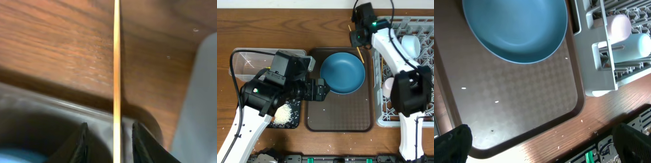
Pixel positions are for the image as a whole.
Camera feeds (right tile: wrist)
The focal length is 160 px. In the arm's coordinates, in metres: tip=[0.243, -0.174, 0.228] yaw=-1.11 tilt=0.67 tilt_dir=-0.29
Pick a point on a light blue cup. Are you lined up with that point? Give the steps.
Light blue cup: at (638, 44)
Spot straight below the gripper: (483, 95)
Gap right in the image ≈ 0.317 m
Gap up in the image ≈ 0.112 m
Image right, in the arm's axes = (cos(yaw), sin(yaw)) = (cos(-1.11), sin(-1.11)) = (0.445, -0.896)
Image up, in the arm's axes = (-sin(yaw), cos(yaw)) = (0.896, 0.445)
Move = gap right × image right + gap up × image up = 0.317 × (0.445, -0.896) + 0.112 × (0.896, 0.445) = (0.241, -0.234) m
Target = tip + move = (0.243, -0.174) + (0.241, -0.234) = (0.484, -0.408) m
Length of the move = √(0.241² + (-0.234)²) = 0.336 m
Lined up (within 0.02 m)? 0.336 ≥ 0.02, so no
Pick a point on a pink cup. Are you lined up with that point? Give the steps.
Pink cup: at (618, 26)
Spot straight below the gripper: (483, 95)
Gap right in the image ≈ 0.254 m
Gap up in the image ≈ 0.145 m
Image right, in the arm's axes = (cos(yaw), sin(yaw)) = (cos(-1.11), sin(-1.11)) = (0.445, -0.896)
Image up, in the arm's axes = (-sin(yaw), cos(yaw)) = (0.896, 0.445)
Move = gap right × image right + gap up × image up = 0.254 × (0.445, -0.896) + 0.145 × (0.896, 0.445) = (0.243, -0.163) m
Target = tip + move = (0.243, -0.174) + (0.243, -0.163) = (0.486, -0.337) m
Length of the move = √(0.243² + (-0.163)²) = 0.293 m
Lined up (within 0.02 m)? 0.293 ≥ 0.02, so no
